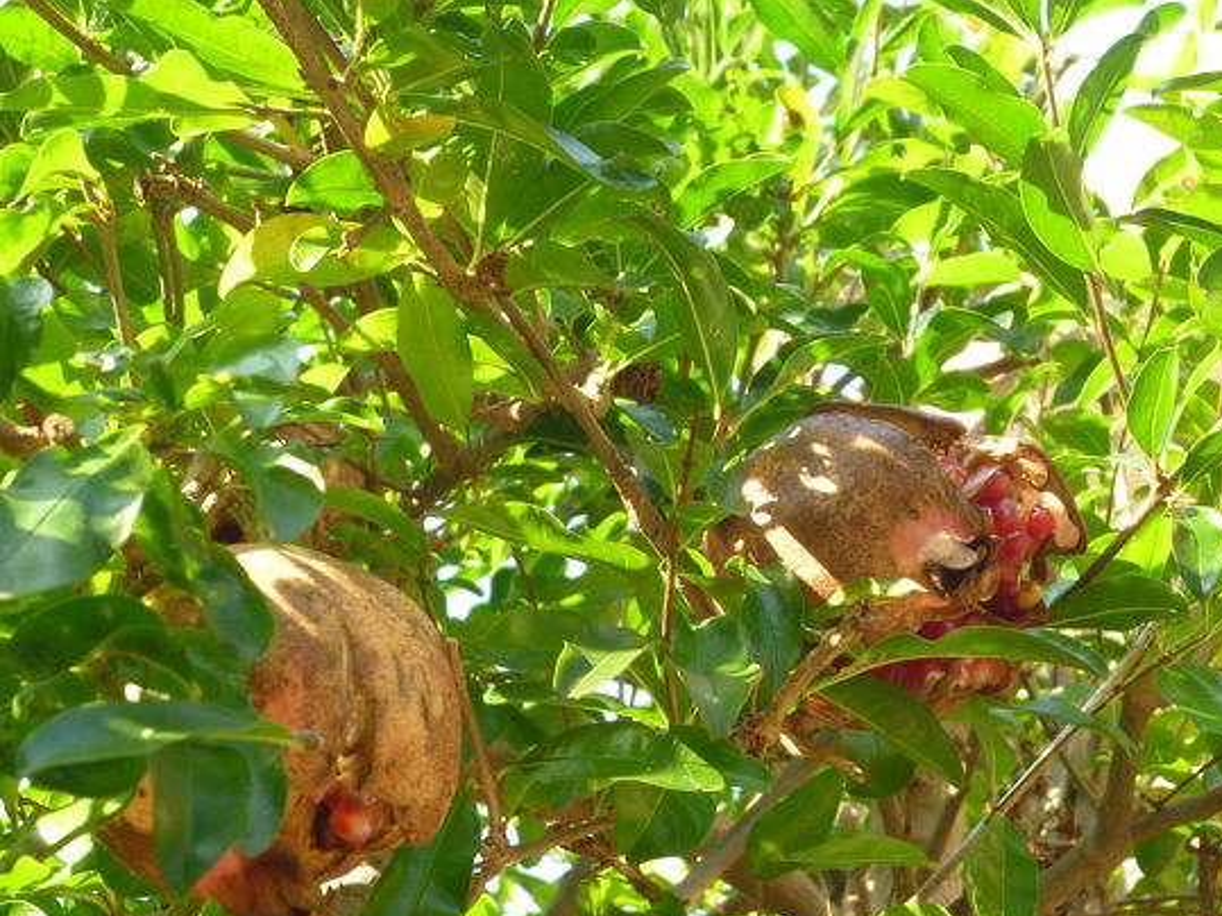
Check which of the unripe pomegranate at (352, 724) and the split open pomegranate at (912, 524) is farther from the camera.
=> The split open pomegranate, by depth.
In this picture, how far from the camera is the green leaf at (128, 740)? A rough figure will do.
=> About 592 mm.
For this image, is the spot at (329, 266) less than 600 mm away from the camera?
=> No.
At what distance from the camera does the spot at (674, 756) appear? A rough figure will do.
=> 768 mm or so.
